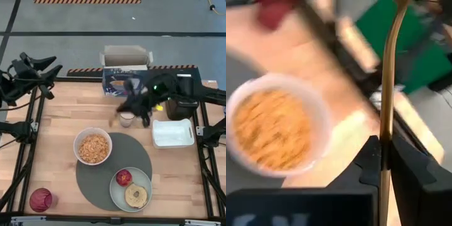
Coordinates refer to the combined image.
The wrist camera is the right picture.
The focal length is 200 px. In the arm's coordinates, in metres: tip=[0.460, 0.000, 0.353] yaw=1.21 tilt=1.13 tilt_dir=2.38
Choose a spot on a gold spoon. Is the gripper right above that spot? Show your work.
Gold spoon: at (385, 74)
Spot straight below the gripper: (232, 219)
Offset right in the image: about -0.010 m (measured parallel to the ground, though from here the point appears right of the landing spot)
Offset up in the image: about 0.035 m
Image right, in the arm's axes = (cos(yaw), sin(yaw)) = (cos(1.21), sin(1.21)) = (0.353, 0.936)
Image up, in the arm's axes = (-sin(yaw), cos(yaw)) = (-0.936, 0.353)
Move = offset right * image right + offset up * image up = -0.010 * (0.353, 0.936) + 0.035 * (-0.936, 0.353) = (-0.036, 0.003) m
Goal = tip + move = (0.460, 0.000) + (-0.036, 0.003) = (0.424, 0.003) m
Distance to move = sqrt((-0.036)^2 + 0.003^2) = 0.036 m
Lined up (within 0.02 m)? 0.036 >= 0.02, so no
